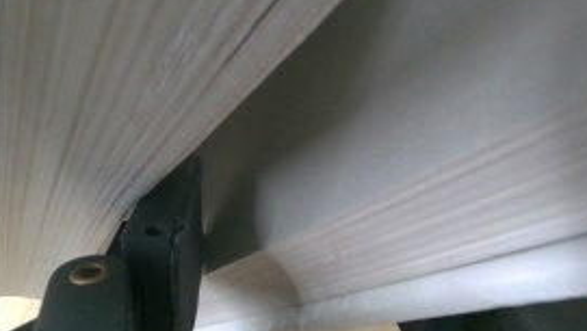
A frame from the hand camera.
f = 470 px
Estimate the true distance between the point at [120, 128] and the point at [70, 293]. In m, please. 0.025 meters
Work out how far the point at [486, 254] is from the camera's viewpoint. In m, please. 0.063 meters
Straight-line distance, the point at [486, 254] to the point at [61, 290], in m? 0.058 meters
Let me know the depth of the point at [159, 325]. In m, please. 0.070 meters
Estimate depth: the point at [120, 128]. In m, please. 0.071 meters
